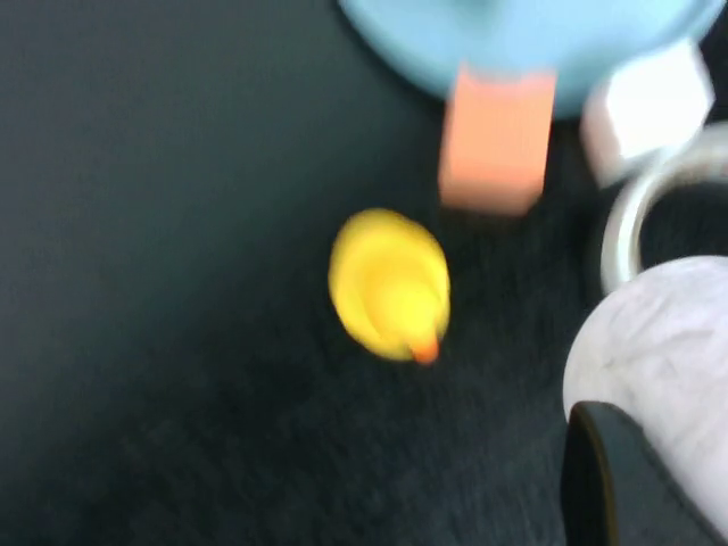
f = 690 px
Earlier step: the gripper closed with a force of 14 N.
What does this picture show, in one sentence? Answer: It shows a blurry close view of a yellow toy duck, a couple of blocks and some round objects on a dark surface, with part of my gripper at the lower right.
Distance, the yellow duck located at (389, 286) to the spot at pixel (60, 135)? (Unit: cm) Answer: 16.6 cm.
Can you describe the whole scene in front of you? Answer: I see a dark surface with a small yellow rubber duck near the middle, and an orange block and a white block above it. Part of a light blue round object shows at the top, and a pale ring-shaped object is at the right. A whitish, rounded gripper fingertip with a dark part below it comes in from the lower right, and the view is rather blurry.
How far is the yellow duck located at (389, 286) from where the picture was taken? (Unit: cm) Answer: 27.4 cm.
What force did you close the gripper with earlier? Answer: 14 N.
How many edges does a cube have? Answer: A cube has twelve edges.
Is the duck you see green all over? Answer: No, it's yellow with an orange beak.
